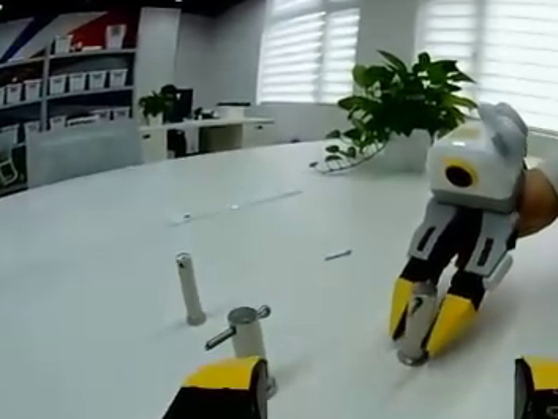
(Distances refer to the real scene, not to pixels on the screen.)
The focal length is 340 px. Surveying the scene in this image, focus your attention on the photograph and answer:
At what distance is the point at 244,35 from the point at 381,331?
489.1 cm

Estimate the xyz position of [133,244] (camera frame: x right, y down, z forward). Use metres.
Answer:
(-0.214, 0.047, 0.450)

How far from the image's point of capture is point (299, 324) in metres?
0.278

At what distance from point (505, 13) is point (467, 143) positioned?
2.547 metres

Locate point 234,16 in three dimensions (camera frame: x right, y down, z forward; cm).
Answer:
(-88.1, -288.9, 451.7)

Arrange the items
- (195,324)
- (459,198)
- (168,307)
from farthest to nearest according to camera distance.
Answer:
(168,307) > (195,324) > (459,198)

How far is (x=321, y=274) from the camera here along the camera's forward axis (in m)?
0.361

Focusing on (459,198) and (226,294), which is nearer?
(459,198)

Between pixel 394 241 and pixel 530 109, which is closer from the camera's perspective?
pixel 394 241

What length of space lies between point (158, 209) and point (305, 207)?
0.275 meters

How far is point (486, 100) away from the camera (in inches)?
79.65

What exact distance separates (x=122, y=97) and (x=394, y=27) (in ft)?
12.632

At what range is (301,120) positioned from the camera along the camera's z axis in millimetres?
3696

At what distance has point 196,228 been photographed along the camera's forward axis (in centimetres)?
50.4

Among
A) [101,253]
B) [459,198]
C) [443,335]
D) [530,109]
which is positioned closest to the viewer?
[443,335]

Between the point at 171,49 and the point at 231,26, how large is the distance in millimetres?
1028

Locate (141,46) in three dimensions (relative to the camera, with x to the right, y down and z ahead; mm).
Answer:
(-2284, -2382, 4387)

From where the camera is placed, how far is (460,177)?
221mm

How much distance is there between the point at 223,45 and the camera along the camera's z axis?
4.775 metres

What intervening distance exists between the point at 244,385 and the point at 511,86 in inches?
101.12

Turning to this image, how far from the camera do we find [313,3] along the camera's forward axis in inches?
131.37

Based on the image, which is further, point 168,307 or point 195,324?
point 168,307

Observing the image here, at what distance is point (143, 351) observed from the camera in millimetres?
244
